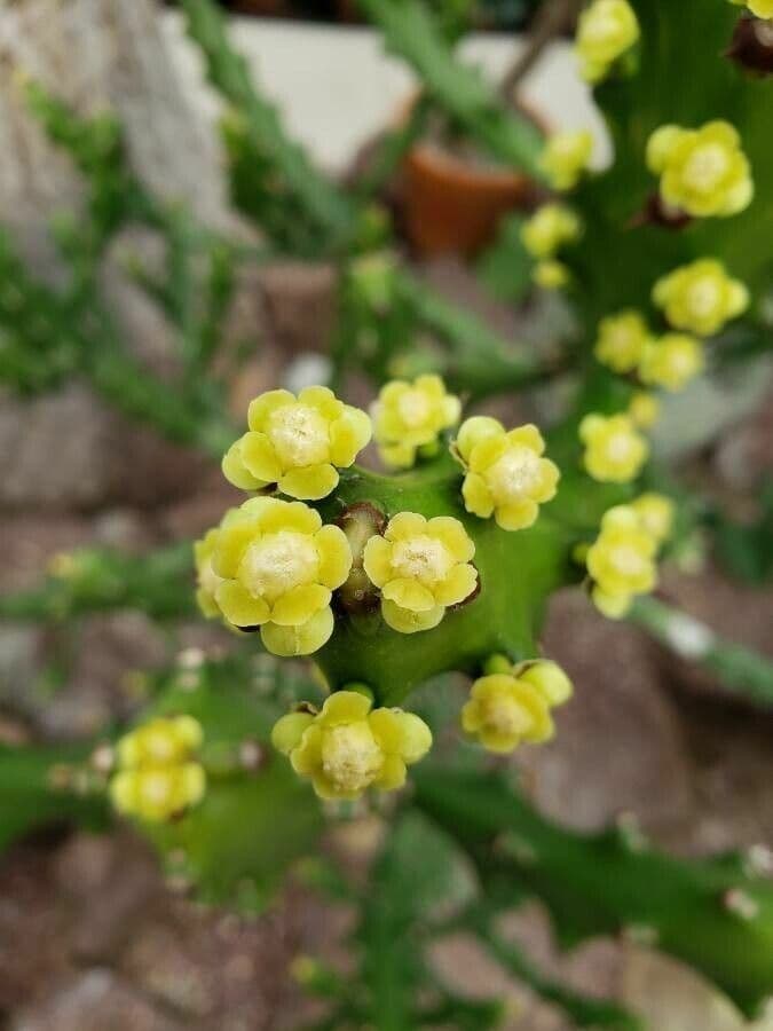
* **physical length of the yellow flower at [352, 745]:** 1.6 cm.
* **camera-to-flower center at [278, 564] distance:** 13.9 cm.
